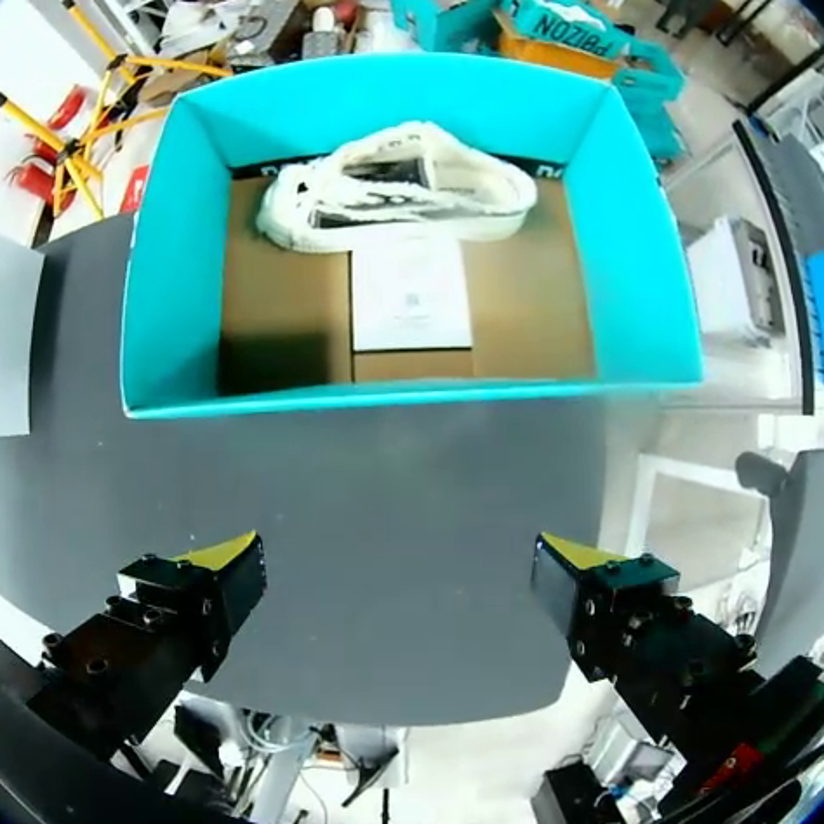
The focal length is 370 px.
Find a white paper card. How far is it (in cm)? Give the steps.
Location: (411, 296)
Endpoints: (354, 296), (466, 293)
Span in pixels = √((466 - 354)² + (296 - 293)²) = 112 px
True span ≈ 11.1 cm
Distance = focal length · true span / span in pixels = 370 · 11.1 / 112 = 36.7 cm
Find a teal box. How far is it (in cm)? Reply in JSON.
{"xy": [174, 259], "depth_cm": 24.3}
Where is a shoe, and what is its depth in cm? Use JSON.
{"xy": [395, 186], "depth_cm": 24.1}
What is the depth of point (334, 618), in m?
0.35
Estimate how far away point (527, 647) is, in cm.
35.7
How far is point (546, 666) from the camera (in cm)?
35.8
